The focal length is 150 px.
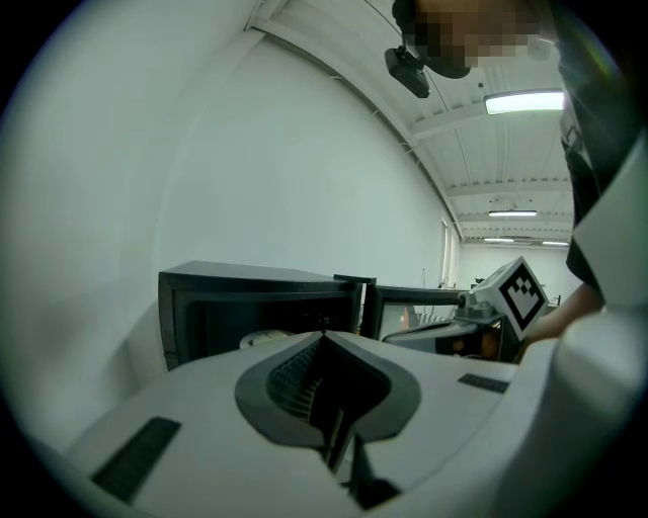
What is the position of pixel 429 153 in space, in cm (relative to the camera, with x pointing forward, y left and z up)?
(186.3, -168.0, 167.9)

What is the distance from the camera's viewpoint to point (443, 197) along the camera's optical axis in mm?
2686

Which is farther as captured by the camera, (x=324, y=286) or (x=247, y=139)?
(x=247, y=139)

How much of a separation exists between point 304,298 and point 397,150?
7.018ft

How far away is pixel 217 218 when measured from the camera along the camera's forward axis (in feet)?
1.799

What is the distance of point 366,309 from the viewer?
0.315 metres

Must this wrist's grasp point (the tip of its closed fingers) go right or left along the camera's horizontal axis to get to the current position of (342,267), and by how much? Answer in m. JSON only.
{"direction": "right", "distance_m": 0.112}

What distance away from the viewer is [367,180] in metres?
1.148

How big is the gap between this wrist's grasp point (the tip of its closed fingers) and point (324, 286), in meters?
0.176

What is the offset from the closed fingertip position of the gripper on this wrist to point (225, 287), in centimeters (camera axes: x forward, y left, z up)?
(7.1, 13.9, 1.4)

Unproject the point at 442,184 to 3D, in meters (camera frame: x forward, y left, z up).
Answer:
(2.518, -2.457, 1.531)

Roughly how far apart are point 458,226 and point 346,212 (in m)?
4.870

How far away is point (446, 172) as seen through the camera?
7.183 feet

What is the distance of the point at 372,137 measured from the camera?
1.229 m

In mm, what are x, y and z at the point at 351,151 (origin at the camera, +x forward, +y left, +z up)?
(1043, -215, 840)

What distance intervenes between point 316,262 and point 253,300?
658 mm

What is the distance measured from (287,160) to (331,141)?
43.1 centimetres

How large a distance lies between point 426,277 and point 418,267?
0.416 m

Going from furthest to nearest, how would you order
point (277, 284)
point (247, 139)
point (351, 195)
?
point (351, 195) > point (247, 139) > point (277, 284)

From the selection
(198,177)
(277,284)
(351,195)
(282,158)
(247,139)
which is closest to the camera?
(277,284)

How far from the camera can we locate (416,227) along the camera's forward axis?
1.790m

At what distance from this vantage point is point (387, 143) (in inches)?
55.60

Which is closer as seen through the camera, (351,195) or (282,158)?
(282,158)

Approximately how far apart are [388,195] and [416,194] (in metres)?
0.875

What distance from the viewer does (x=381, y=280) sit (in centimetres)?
127.4

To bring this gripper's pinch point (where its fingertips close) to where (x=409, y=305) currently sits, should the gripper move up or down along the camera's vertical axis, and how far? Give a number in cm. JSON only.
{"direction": "down", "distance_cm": 5.8}

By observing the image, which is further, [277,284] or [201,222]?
[201,222]
